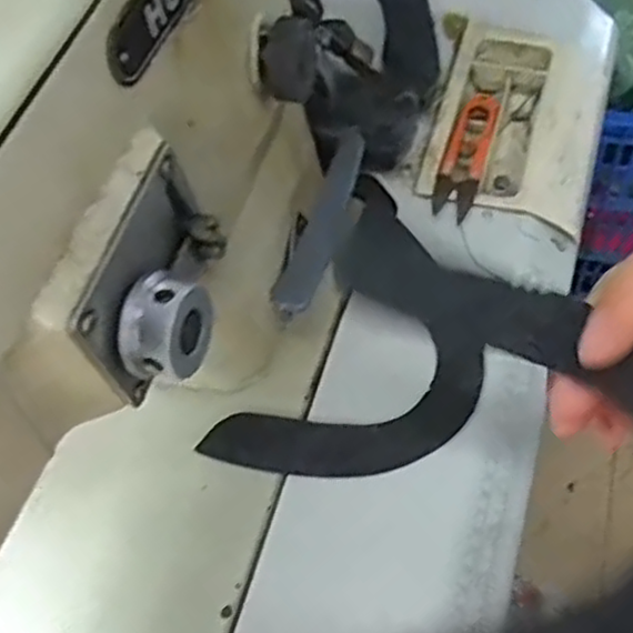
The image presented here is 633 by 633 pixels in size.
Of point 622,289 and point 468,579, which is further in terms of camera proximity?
point 468,579

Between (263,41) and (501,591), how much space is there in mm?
279

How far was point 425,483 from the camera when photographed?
1.230 feet

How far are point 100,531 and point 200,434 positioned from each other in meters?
0.069

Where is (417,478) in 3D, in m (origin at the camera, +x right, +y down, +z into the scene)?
(0.051, 0.082, 0.376)

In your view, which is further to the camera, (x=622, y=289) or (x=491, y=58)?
(x=491, y=58)

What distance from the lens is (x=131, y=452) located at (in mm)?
405

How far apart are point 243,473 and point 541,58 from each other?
0.340 meters

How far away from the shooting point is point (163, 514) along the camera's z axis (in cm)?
39.0

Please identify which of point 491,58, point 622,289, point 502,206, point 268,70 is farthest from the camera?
point 491,58

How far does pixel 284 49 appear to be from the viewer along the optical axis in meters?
0.347

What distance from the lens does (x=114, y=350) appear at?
267 millimetres

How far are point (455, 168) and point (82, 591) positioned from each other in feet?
1.092

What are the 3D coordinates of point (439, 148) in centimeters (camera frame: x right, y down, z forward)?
(7.8, -10.5, 48.5)

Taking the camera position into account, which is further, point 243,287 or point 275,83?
point 243,287

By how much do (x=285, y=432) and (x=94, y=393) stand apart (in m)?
0.138

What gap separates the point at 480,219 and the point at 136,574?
275mm

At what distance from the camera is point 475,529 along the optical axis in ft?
1.201

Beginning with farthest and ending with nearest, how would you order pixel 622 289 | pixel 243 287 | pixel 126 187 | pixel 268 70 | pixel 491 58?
pixel 491 58 > pixel 243 287 > pixel 268 70 > pixel 126 187 > pixel 622 289

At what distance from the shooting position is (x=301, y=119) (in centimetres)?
42.9

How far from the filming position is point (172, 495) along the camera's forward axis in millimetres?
394

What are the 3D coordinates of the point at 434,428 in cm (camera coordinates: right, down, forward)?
(6.1, 5.8, 38.1)

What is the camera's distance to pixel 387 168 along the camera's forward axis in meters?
0.485
